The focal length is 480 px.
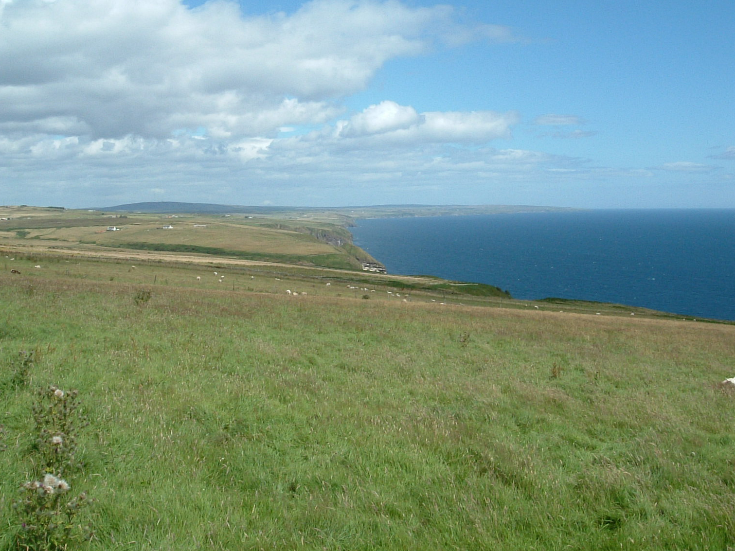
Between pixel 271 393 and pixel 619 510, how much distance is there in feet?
19.4

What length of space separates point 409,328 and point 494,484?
48.6 ft

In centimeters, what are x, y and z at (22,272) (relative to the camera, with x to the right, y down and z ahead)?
(-2409, -22, 3422)

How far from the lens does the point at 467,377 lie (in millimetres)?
12269

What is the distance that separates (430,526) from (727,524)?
3.06 m

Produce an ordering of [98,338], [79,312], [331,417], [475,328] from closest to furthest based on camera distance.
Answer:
[331,417]
[98,338]
[79,312]
[475,328]

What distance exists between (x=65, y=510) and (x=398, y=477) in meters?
3.51

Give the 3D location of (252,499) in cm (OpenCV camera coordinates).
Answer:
(-126, 245, 532)

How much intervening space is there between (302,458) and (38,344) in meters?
7.76

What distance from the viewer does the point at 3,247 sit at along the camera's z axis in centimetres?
6397

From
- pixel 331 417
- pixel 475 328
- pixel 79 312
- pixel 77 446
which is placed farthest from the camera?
pixel 475 328

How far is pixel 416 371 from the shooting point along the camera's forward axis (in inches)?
488

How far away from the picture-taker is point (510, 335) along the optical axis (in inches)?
829

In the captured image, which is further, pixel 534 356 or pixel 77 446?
pixel 534 356

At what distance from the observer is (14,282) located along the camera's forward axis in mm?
21645

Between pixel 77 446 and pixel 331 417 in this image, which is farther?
pixel 331 417

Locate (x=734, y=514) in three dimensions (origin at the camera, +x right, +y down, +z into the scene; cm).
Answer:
(387, 252, 504)

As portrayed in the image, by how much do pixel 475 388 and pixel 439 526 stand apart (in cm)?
613

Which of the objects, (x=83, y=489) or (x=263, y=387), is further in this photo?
(x=263, y=387)

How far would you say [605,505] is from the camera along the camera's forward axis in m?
5.51

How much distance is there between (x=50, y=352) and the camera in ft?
34.1

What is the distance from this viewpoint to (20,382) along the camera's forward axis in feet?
26.7

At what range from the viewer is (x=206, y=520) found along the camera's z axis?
4786mm
